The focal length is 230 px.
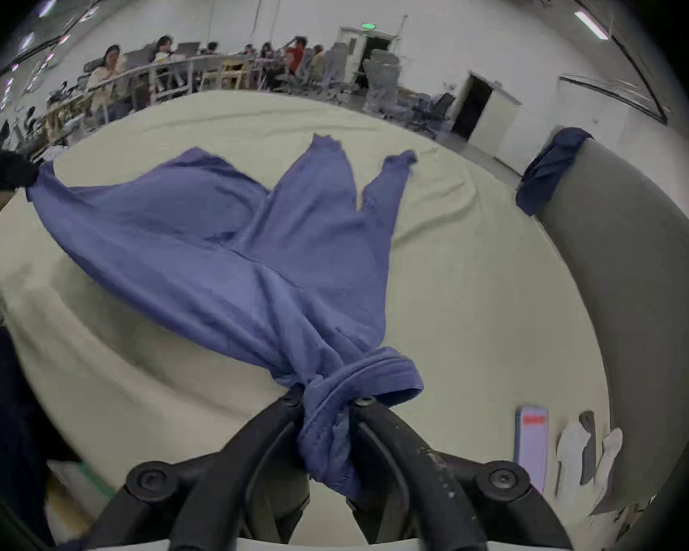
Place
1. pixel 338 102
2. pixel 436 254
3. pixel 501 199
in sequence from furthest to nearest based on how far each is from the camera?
pixel 338 102, pixel 501 199, pixel 436 254

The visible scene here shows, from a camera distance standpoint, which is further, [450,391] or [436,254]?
[436,254]

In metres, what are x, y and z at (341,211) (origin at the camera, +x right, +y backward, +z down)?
(-0.004, -0.333, -0.095)

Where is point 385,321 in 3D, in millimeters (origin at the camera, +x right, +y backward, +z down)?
(44, -239, 49)

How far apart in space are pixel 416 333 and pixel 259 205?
26.2cm

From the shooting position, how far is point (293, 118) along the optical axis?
64.2 centimetres

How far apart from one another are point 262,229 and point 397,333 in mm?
174

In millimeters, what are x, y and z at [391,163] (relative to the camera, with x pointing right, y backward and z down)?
(121, -527, -280)

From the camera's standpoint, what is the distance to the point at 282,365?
0.583 feet

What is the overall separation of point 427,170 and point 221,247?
2.017ft

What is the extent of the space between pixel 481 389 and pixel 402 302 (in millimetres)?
142

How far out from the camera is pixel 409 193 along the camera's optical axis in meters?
0.454

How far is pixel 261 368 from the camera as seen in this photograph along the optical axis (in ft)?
0.600

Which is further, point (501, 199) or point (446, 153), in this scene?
point (446, 153)

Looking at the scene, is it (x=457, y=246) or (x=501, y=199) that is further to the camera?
(x=501, y=199)

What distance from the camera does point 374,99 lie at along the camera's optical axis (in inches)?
89.11

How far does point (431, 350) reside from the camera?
23.1 cm

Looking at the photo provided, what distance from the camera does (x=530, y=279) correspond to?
40.2 centimetres

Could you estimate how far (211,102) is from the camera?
0.684 m

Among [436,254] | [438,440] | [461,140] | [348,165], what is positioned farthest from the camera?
[461,140]

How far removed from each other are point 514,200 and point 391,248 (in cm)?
88.4

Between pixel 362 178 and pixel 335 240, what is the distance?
0.277 metres

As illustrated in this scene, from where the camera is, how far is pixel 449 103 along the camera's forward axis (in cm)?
294.1
